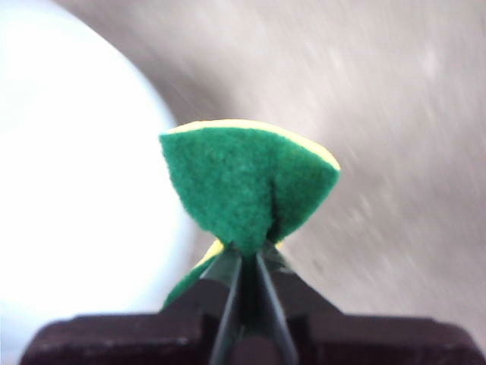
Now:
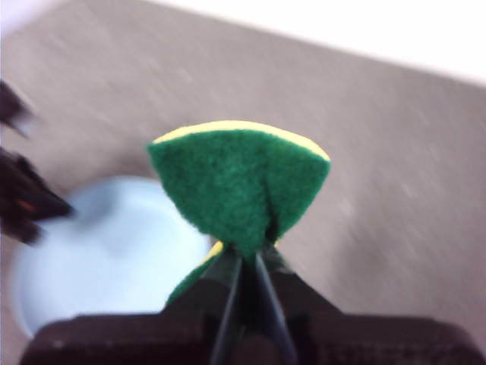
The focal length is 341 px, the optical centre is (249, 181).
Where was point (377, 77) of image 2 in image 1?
out of view
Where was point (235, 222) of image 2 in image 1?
moved
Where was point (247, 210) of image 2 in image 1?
moved
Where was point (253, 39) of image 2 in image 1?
out of view
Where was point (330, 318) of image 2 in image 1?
on the gripper
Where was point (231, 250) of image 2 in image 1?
on the gripper
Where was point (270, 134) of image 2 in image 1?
moved
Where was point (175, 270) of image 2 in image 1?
hidden
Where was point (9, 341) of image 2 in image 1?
out of view
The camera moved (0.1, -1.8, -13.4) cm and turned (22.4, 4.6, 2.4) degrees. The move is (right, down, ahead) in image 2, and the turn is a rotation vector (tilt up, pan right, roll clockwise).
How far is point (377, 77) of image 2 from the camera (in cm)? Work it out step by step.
Match in image 1: out of view, so can't triangulate
Depth by eye ≈ 59.5 cm
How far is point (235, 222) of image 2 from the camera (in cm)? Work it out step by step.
Match in image 1: it moved, so can't triangulate
Depth by eye ≈ 12.3 cm
